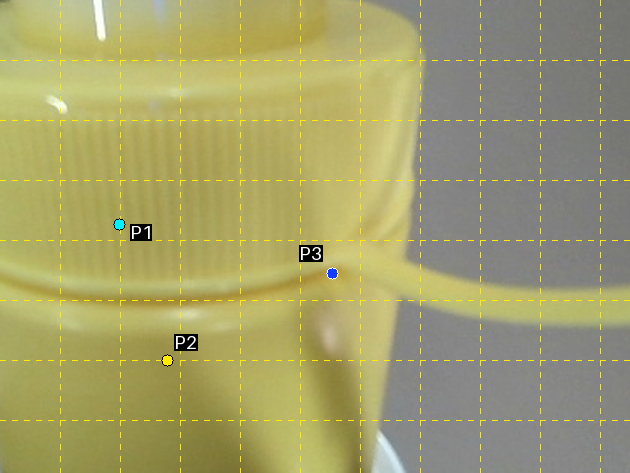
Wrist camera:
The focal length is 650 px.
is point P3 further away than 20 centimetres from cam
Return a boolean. False
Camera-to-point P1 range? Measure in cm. About 6 centimetres
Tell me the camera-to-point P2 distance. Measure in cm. About 7 centimetres
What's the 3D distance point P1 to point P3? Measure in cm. About 3 centimetres
